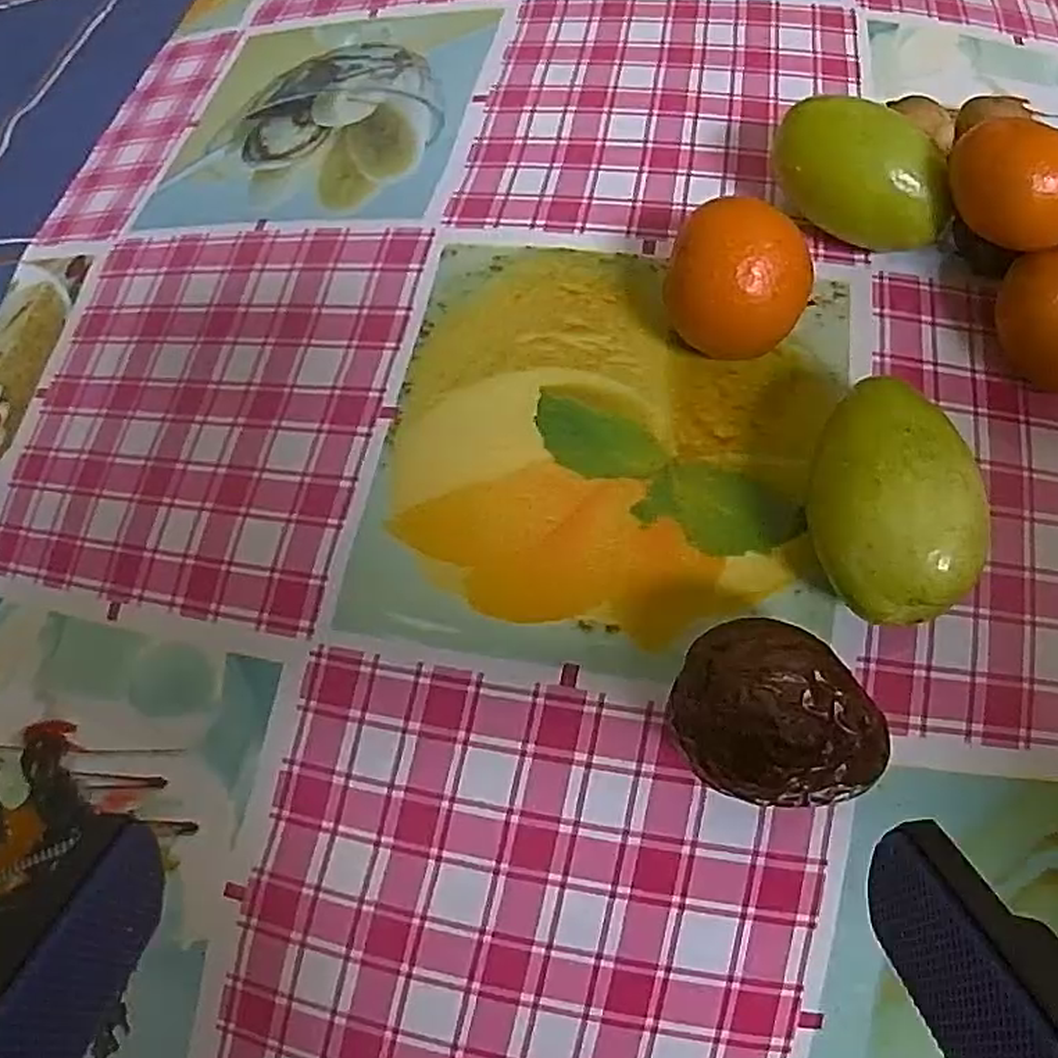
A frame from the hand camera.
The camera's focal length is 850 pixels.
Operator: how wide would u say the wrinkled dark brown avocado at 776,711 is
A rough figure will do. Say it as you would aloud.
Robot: Thirty-five millimetres
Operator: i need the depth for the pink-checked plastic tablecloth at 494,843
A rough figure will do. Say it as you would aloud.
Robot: One hundred seventy-seven millimetres
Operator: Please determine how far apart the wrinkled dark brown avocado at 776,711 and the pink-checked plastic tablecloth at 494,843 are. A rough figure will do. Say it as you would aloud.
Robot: Sixty-eight millimetres
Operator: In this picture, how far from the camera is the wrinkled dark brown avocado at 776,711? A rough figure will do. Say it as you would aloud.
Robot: One hundred forty-seven millimetres
